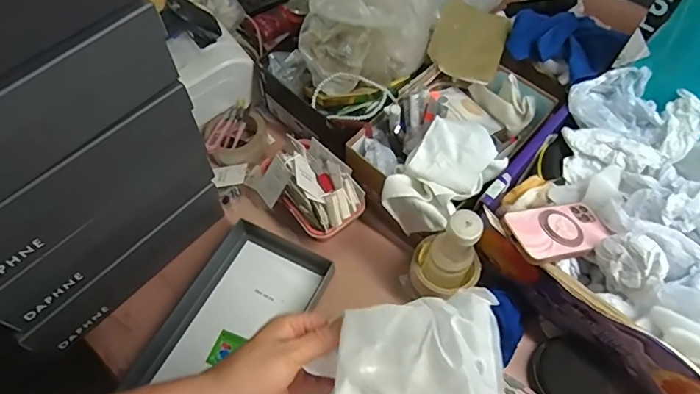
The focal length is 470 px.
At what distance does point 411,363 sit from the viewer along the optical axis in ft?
1.162

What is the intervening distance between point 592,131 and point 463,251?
24.3cm

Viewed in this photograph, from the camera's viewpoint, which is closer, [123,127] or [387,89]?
[123,127]

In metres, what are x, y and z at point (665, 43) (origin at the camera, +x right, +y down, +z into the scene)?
(0.402, -0.196, 0.599)

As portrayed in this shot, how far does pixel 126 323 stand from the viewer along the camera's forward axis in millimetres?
669

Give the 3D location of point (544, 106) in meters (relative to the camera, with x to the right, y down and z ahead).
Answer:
(0.308, -0.144, 0.743)

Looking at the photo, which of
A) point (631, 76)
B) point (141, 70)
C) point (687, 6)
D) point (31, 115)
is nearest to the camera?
point (31, 115)

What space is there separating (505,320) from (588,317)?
98 millimetres

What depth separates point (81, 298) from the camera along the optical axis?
1.945ft

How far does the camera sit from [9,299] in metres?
0.502

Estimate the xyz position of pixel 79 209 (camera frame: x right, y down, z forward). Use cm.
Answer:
(-29.2, 1.3, 50.7)

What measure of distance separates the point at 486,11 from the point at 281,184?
0.447 meters

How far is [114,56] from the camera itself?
0.433m

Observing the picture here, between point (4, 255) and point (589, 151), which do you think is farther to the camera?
point (589, 151)

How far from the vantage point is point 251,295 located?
2.227ft

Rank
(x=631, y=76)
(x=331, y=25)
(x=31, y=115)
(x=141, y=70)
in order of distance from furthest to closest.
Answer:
1. (x=331, y=25)
2. (x=631, y=76)
3. (x=141, y=70)
4. (x=31, y=115)

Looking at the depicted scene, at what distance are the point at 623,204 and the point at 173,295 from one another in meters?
0.630

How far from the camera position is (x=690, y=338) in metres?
0.493

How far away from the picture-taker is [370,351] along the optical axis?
14.30 inches

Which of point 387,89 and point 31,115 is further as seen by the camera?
point 387,89

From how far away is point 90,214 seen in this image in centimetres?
52.4

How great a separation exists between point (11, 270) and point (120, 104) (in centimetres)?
20.7

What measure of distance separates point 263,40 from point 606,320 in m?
0.771
